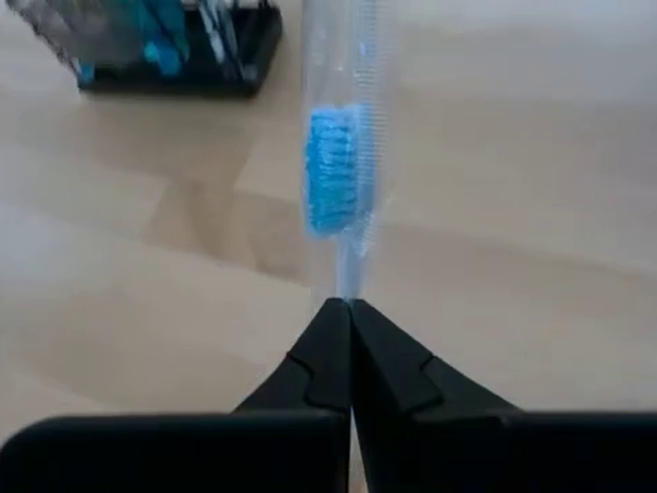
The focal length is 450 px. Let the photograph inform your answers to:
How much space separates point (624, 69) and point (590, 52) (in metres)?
0.021

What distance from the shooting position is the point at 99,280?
26.7 cm

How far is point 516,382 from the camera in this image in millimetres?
197

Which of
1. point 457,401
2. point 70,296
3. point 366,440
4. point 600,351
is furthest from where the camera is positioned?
point 70,296

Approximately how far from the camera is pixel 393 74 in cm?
28.5

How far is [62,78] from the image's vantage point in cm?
36.0

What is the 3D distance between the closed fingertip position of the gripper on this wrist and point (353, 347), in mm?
28

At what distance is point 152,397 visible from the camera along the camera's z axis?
9.00 inches

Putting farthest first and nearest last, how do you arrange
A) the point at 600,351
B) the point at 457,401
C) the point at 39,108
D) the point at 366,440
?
the point at 39,108, the point at 600,351, the point at 366,440, the point at 457,401

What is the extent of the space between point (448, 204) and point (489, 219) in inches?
0.87

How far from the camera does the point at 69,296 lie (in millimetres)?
266

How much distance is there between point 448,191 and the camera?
24.3 centimetres

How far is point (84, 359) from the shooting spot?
246 millimetres

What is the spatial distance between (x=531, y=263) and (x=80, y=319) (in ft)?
0.826

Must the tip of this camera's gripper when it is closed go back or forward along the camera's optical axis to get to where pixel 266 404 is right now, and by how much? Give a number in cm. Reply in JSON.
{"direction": "back", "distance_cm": 5.1}

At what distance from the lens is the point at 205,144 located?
0.295 meters

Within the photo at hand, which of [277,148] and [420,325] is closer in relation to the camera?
[420,325]

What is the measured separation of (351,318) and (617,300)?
0.166 m

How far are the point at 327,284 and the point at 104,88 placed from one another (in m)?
0.246

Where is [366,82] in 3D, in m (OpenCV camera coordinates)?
(0.024, -0.106, 0.287)

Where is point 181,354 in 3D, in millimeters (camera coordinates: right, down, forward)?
(-79, 58, 235)

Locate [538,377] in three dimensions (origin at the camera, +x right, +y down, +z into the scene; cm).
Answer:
(9.1, 5.7, 19.7)

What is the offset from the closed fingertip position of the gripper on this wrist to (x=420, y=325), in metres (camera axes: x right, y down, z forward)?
(0.039, 0.020, 0.106)

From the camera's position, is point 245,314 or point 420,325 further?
point 245,314

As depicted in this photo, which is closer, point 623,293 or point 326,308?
point 326,308

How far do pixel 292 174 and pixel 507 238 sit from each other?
0.413ft

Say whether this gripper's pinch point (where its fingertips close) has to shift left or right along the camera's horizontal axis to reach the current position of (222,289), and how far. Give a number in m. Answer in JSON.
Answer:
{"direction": "left", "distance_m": 0.065}
